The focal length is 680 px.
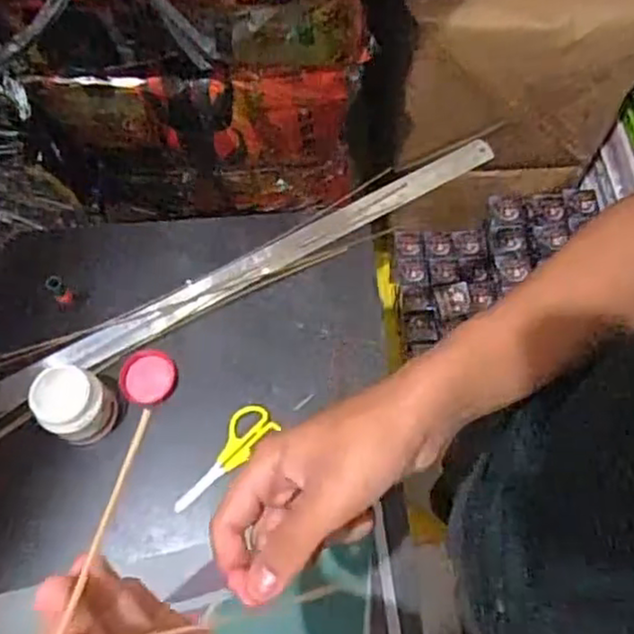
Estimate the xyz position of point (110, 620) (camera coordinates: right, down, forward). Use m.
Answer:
(-0.088, 0.126, 0.306)

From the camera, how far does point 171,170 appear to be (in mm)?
948

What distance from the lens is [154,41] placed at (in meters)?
0.715

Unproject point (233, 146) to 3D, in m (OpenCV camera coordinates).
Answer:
(-0.111, -0.233, 0.892)

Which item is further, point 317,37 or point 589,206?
point 589,206

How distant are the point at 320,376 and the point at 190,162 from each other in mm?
408

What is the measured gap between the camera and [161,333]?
695mm

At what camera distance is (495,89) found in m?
1.000

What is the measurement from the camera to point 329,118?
0.858 m

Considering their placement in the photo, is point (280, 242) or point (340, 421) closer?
point (340, 421)

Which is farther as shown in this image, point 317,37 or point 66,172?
point 66,172

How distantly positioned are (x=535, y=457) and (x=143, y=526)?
1.234 feet

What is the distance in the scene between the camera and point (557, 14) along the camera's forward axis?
2.941ft

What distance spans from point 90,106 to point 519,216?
795mm

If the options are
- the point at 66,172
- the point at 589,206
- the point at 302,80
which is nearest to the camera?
the point at 302,80

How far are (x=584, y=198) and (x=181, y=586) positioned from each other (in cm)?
99.6

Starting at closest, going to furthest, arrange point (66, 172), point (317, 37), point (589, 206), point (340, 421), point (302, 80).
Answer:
1. point (340, 421)
2. point (317, 37)
3. point (302, 80)
4. point (66, 172)
5. point (589, 206)

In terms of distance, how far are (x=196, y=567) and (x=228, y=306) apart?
24.4 centimetres

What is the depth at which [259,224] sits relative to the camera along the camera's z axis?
758 millimetres

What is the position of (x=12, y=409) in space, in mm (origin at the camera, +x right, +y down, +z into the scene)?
(-296, 85, 679)

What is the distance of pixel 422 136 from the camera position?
1.089 meters

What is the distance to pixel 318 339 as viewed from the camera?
2.274 ft

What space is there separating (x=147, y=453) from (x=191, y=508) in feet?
0.224
